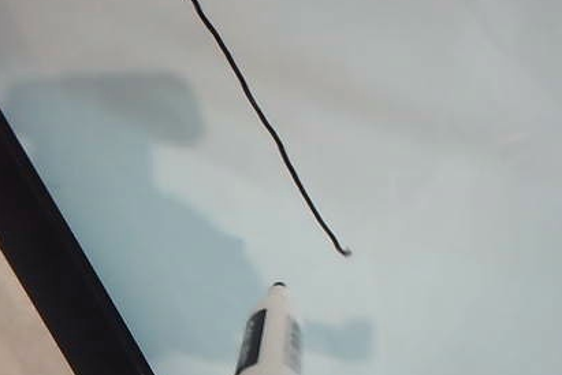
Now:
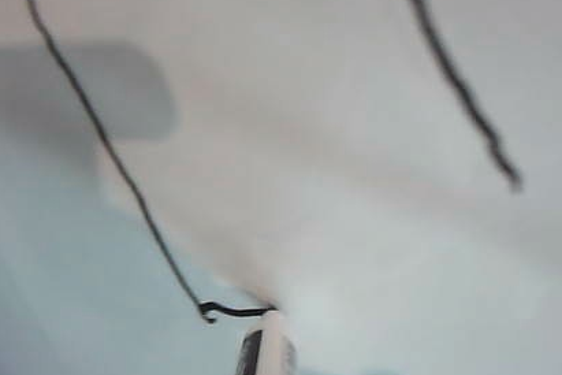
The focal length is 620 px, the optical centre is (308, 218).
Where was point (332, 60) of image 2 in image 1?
out of view
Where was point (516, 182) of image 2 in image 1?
out of view
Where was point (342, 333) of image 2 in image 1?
[473, 251]
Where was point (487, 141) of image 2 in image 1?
out of view
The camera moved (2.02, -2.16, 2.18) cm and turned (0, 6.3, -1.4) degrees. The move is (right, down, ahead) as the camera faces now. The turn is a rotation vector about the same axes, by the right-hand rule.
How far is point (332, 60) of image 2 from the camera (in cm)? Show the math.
In image 1: out of view, so can't triangulate
Estimated depth ≈ 15.0 cm
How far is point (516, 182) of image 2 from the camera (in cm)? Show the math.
In image 1: out of view, so can't triangulate
Estimated depth ≈ 14.0 cm
